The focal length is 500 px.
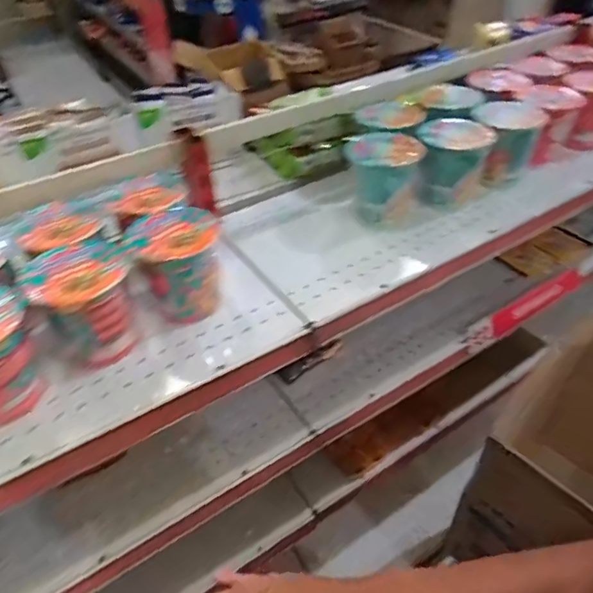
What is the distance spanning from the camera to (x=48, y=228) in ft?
1.931

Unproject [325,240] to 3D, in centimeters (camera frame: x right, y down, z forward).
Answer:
(4.2, -8.1, 72.6)

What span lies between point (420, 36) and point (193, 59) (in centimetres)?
120.8

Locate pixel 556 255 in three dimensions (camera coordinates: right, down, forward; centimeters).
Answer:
(54.7, -8.6, 104.4)

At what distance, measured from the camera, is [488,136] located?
721mm

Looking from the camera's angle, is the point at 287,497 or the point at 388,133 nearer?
the point at 388,133

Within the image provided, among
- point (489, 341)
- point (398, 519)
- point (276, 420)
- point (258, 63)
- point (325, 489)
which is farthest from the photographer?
point (258, 63)

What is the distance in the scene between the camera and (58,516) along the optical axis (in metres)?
0.683

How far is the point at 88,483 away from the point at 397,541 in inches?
34.68

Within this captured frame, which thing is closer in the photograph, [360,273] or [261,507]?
[360,273]

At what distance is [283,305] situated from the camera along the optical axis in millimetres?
636

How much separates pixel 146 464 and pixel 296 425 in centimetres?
23.0

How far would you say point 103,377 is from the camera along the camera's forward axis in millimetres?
549

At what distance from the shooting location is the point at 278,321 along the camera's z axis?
0.619 metres

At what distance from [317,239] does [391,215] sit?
4.44 inches

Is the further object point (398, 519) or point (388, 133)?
point (398, 519)

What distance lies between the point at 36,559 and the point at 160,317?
38.1 centimetres

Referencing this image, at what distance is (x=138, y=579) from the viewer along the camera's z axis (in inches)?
35.02

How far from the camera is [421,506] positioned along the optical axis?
50.18 inches

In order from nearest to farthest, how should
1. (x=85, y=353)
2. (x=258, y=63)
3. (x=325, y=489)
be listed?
(x=85, y=353) → (x=325, y=489) → (x=258, y=63)

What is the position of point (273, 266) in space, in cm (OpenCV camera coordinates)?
(-3.2, -4.2, 69.1)

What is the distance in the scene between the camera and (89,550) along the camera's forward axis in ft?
2.238

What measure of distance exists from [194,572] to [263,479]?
12.74 inches
